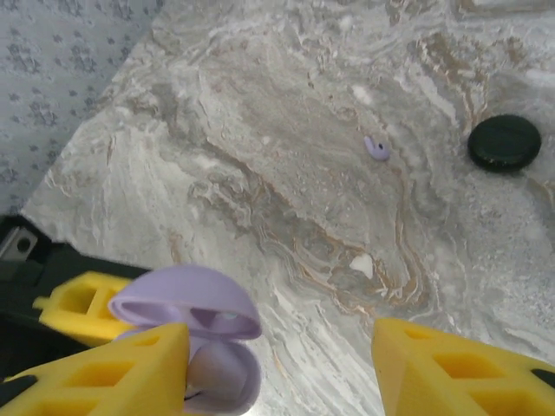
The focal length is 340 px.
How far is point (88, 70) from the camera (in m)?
0.592
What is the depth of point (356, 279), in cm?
29.0
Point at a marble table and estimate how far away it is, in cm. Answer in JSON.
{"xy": [287, 173], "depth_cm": 35.7}
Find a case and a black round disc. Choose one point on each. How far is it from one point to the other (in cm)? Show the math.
Case: at (204, 351), depth: about 10.0 cm
Black round disc: at (504, 141), depth: about 26.1 cm
Difference in the image plane: about 21.9 cm
Depth difference = 26.1 - 10.0 = 16.1 cm
Straight-line distance = sqrt(difference in the image plane^2 + depth difference^2) = sqrt(21.9^2 + 16.1^2) = 27.2 cm
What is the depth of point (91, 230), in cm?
45.6
